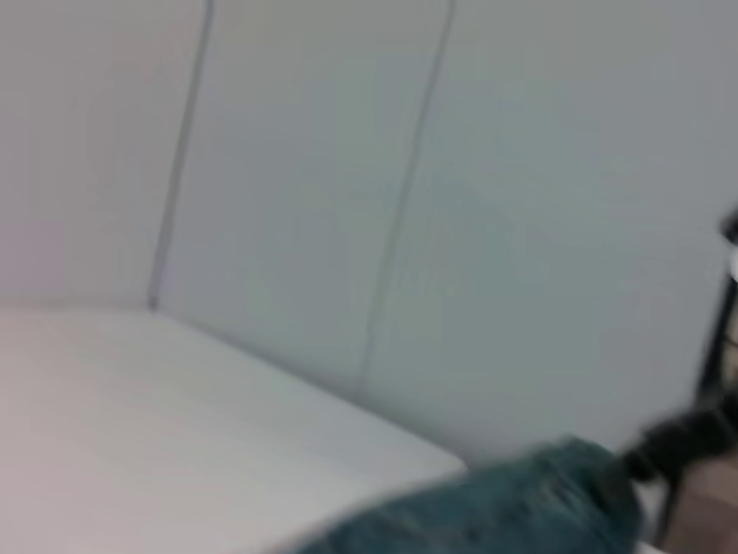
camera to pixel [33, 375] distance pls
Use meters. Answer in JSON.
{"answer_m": 0.730}

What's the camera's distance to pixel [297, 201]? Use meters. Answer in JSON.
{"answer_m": 0.977}

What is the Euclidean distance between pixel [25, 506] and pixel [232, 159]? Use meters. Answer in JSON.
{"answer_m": 0.625}

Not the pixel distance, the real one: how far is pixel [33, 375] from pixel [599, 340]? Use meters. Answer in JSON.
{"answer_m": 0.597}

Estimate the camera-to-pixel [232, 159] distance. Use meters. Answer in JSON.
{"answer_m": 1.023}

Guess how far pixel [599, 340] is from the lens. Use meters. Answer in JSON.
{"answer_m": 0.790}

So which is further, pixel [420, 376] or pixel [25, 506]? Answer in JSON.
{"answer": "pixel [420, 376]"}

